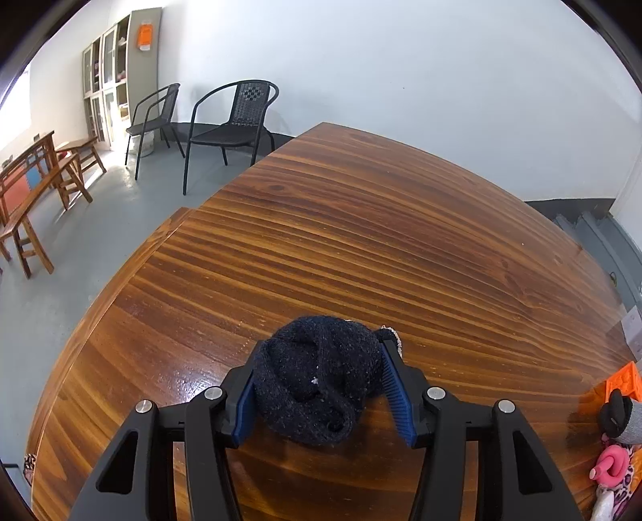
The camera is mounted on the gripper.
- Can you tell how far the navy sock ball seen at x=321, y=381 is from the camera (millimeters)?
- About 84 millimeters
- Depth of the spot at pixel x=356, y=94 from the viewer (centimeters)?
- About 127.2 centimeters
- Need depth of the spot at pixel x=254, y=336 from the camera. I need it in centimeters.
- About 13.2 centimeters
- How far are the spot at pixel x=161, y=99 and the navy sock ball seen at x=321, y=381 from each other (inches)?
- About 88.1 inches
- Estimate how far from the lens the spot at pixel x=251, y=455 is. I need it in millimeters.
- About 91 millimeters
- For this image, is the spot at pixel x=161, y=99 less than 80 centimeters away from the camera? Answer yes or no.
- No
